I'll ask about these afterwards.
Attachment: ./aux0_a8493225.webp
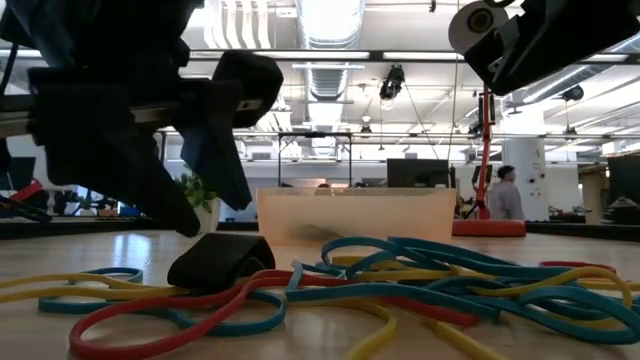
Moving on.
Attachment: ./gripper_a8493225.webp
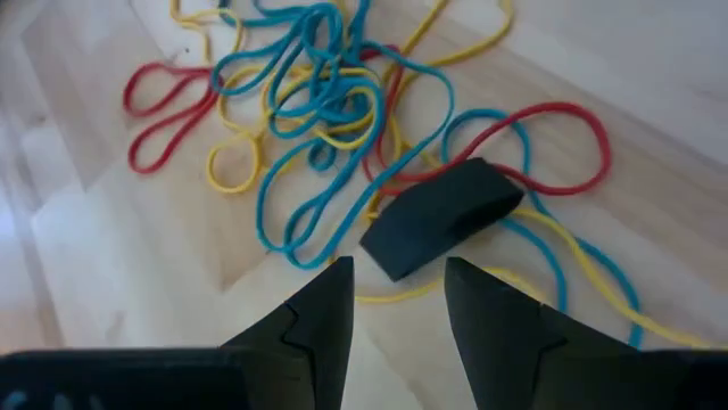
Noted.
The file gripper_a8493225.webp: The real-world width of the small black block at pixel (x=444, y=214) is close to 1 inch.
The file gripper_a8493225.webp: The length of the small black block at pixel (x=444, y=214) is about 2 inches.
